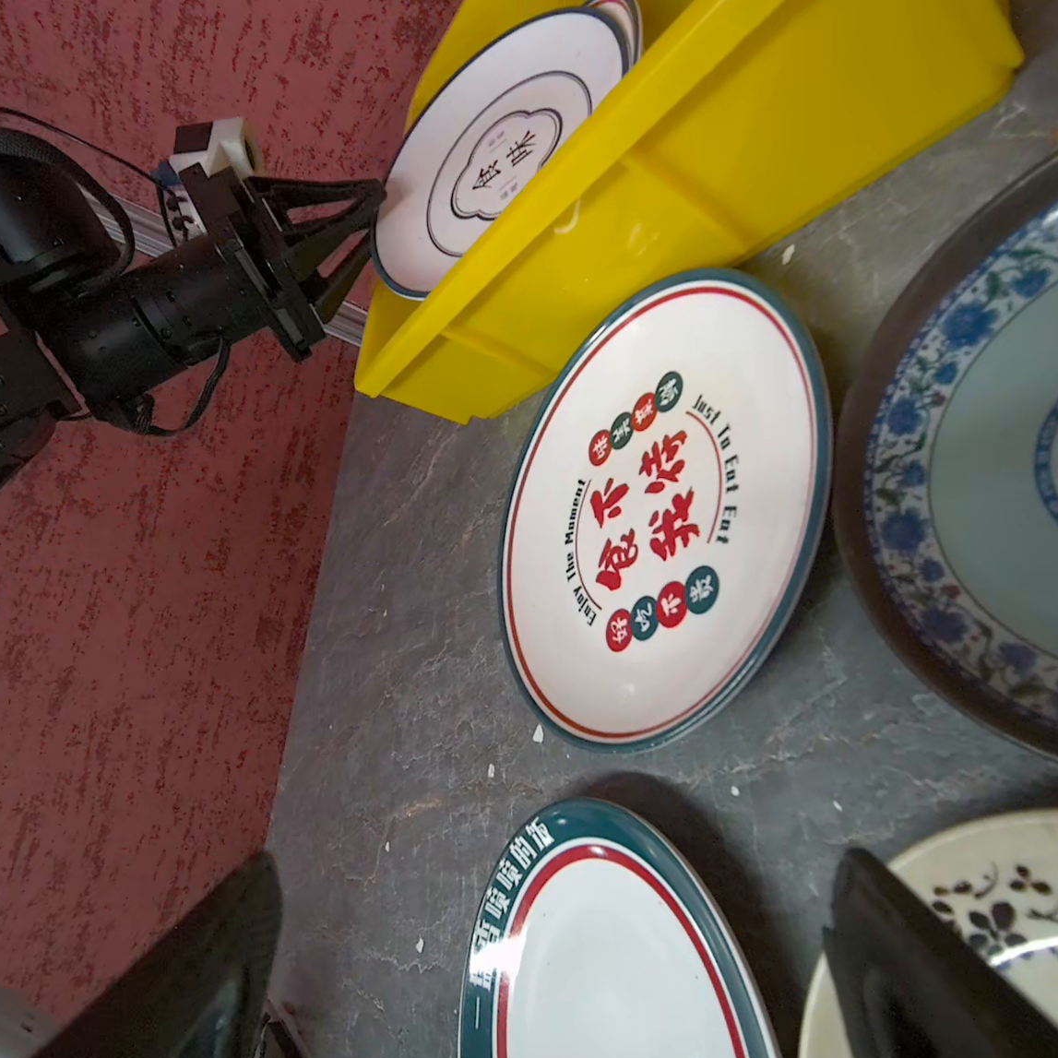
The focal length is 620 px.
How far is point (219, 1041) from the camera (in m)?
0.08
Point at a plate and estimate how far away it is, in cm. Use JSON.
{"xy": [671, 486], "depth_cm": 27.8}
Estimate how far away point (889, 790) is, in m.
0.18
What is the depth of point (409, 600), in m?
0.51
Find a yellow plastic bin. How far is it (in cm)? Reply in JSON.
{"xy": [775, 101], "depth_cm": 20.3}
